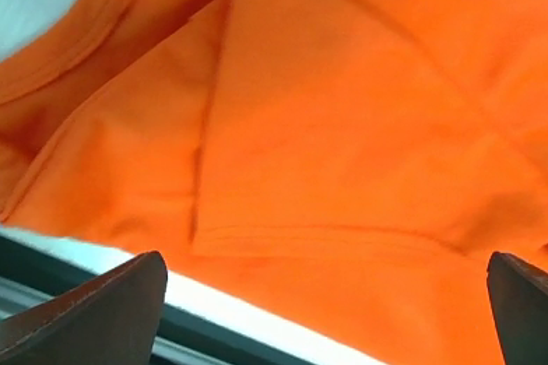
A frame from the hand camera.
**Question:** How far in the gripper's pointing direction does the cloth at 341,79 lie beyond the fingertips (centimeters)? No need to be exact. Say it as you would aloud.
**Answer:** eight centimetres

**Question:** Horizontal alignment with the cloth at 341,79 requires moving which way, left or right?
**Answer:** right

